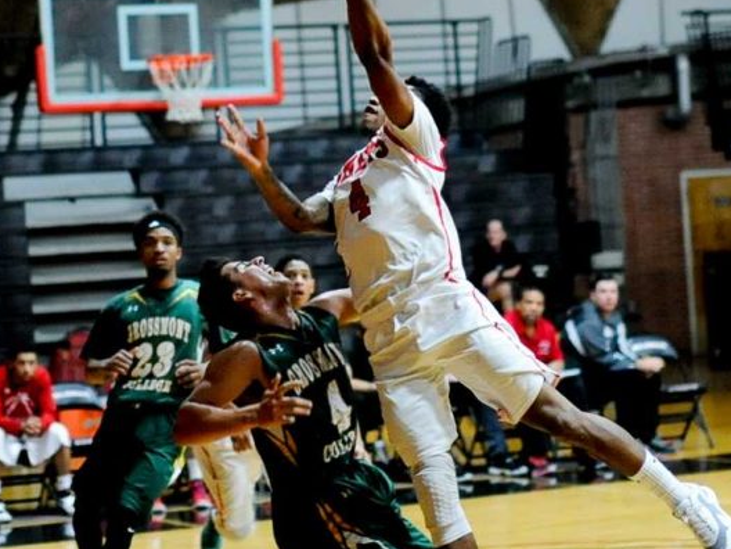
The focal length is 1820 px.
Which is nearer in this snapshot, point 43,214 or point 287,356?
point 287,356

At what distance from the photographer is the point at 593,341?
13.5m

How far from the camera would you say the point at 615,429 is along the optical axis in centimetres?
577

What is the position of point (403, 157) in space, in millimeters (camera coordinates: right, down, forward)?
(124, -383, 5937)

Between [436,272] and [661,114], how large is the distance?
17043mm

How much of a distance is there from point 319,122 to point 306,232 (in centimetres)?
1699

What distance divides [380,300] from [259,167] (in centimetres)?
74

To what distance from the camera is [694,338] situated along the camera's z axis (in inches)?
926

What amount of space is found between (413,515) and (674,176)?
12.5 metres

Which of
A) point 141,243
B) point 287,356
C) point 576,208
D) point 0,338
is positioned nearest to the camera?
point 287,356

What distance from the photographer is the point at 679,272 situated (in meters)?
23.4

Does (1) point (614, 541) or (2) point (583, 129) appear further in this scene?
(2) point (583, 129)

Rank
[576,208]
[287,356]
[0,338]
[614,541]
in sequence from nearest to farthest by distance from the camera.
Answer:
[287,356] → [614,541] → [0,338] → [576,208]

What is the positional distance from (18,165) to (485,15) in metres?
8.38

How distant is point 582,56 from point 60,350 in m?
11.7

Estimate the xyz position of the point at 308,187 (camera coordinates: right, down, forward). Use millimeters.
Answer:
(-574, -864, 18118)

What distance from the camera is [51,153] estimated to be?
18314mm

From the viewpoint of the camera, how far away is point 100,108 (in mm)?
17347

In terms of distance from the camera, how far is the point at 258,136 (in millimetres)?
6492

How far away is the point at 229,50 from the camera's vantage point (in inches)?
707

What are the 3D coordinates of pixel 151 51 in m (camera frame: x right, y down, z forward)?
(-2.06, -2.14, 17.45)

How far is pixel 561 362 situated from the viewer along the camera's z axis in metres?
13.5

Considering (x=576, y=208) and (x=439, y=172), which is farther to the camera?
(x=576, y=208)
